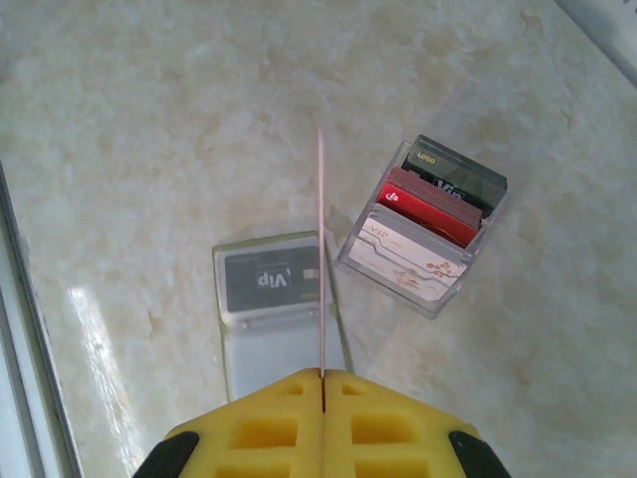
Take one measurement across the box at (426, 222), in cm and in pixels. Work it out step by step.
True size: about 13.2 cm
Opposite edges: (389, 288), (464, 155)
Apparent size = sqrt((464 - 389)^2 + (288 - 155)^2) = 153 px
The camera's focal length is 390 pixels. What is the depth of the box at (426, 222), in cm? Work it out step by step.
Distance = focal length * true size / apparent size = 390 * 13.2 / 153 = 33.6 cm
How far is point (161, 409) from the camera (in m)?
0.317
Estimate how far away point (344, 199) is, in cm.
39.8
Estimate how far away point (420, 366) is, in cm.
34.4
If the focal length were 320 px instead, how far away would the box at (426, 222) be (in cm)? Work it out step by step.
Distance = focal length * true size / apparent size = 320 * 13.2 / 153 = 27.6 cm
